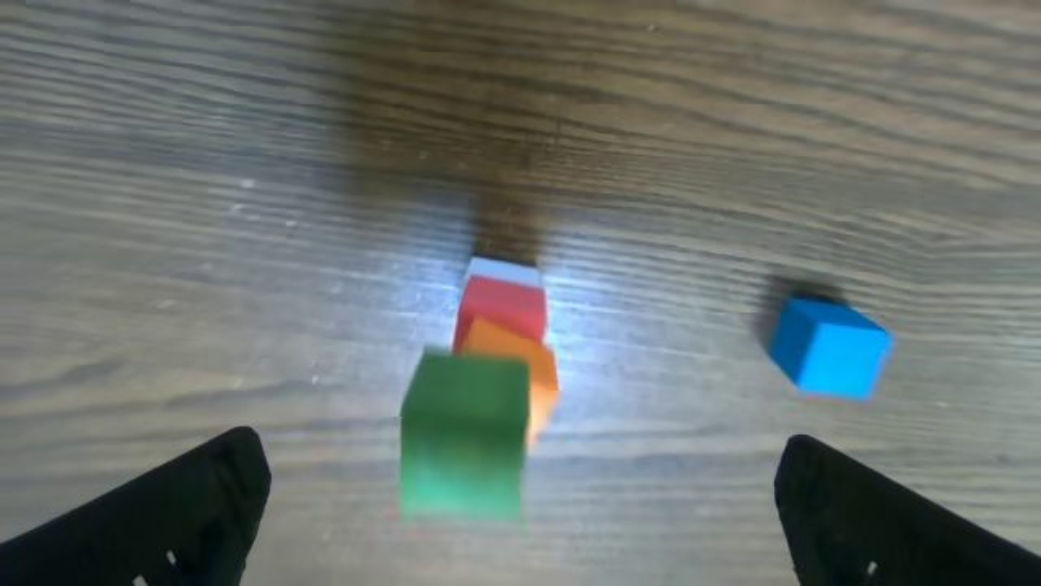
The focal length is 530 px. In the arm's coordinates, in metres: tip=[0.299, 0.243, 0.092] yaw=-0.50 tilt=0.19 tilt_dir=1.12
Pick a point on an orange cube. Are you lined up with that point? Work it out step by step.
Orange cube: pixel (490, 341)
Going straight down, the gripper lands at: (519, 451)
Offset right in the picture ≈ -0.009 m
Offset up in the picture ≈ 0.006 m
Picture right, in the arm's axes = (cos(yaw), sin(yaw)) = (cos(-0.50), sin(-0.50)) = (0.878, -0.479)
Picture up, in the arm's axes = (-sin(yaw), cos(yaw)) = (0.479, 0.878)
Move = offset right × picture right + offset up × picture up = -0.009 × (0.878, -0.479) + 0.006 × (0.479, 0.878) = (-0.005, 0.010) m
New position = tip + move = (0.299, 0.243) + (-0.005, 0.010) = (0.294, 0.253) m
Length of the move = √((-0.005)² + 0.010²) = 0.011 m
Lined up (within 0.02 m)? 0.011 < 0.02, so yes
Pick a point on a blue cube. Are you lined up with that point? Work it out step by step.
Blue cube: pixel (830, 349)
Going straight down, the gripper lands at: (519, 451)
Offset right in the picture ≈ 0.106 m
Offset up in the picture ≈ -0.011 m, after correcting for the viewing angle (in raw pixels, the point is above the landing spot)
Picture right, in the arm's axes = (cos(yaw), sin(yaw)) = (cos(-0.50), sin(-0.50)) = (0.878, -0.479)
Picture up, in the arm's axes = (-sin(yaw), cos(yaw)) = (0.479, 0.878)
Move = offset right × picture right + offset up × picture up = 0.106 × (0.878, -0.479) + (-0.011) × (0.479, 0.878) = (0.088, -0.060) m
New position = tip + move = (0.299, 0.243) + (0.088, -0.060) = (0.387, 0.183) m
Length of the move = √(0.088² + (-0.060)²) = 0.107 m
Lined up (within 0.02 m)? 0.107 ≥ 0.02, so no
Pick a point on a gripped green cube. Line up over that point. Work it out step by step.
Gripped green cube: pixel (464, 409)
Going straight down, the gripper lands at: (519, 451)
Offset right in the picture ≈ -0.011 m
Offset up in the picture ≈ 0.005 m
Picture right, in the arm's axes = (cos(yaw), sin(yaw)) = (cos(-0.50), sin(-0.50)) = (0.878, -0.479)
Picture up, in the arm's axes = (-sin(yaw), cos(yaw)) = (0.479, 0.878)
Move = offset right × picture right + offset up × picture up = -0.011 × (0.878, -0.479) + 0.005 × (0.479, 0.878) = (-0.007, 0.010) m
New position = tip + move = (0.299, 0.243) + (-0.007, 0.010) = (0.292, 0.253) m
Length of the move = √((-0.007)² + 0.010²) = 0.012 m
Lined up to begin with (within 0.02 m)? 0.012 < 0.02, so yes
